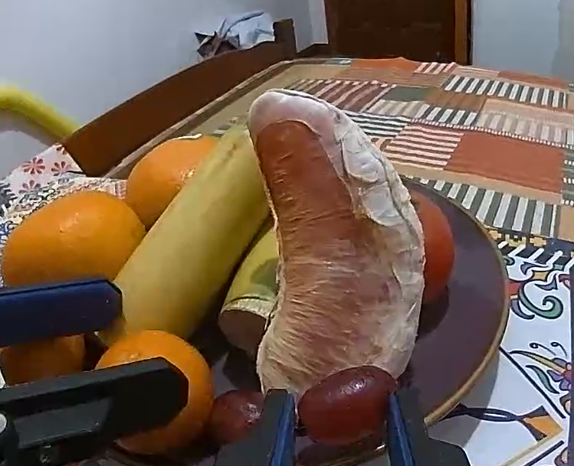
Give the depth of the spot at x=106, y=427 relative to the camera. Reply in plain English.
Around 9.0 cm.
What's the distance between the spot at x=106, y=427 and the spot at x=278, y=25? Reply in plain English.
The distance is about 138.0 cm.
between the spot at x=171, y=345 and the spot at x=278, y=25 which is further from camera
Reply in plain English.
Probably the spot at x=278, y=25.
